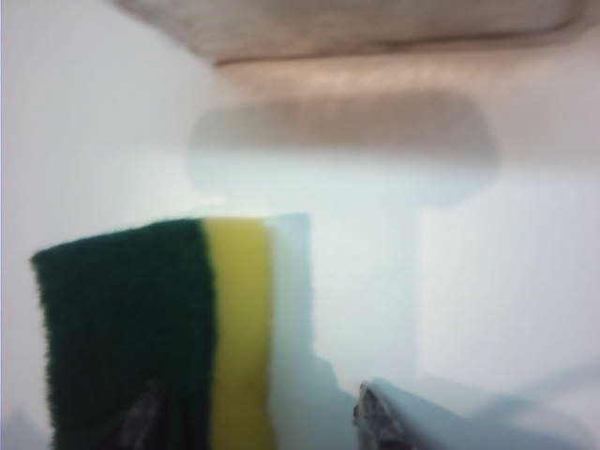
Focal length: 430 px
distance camera to the point at (20,383)	20.2cm
the point at (505,221) observed depth	9.1cm
the point at (433,22) compared to the point at (296,150), nearer	the point at (433,22)
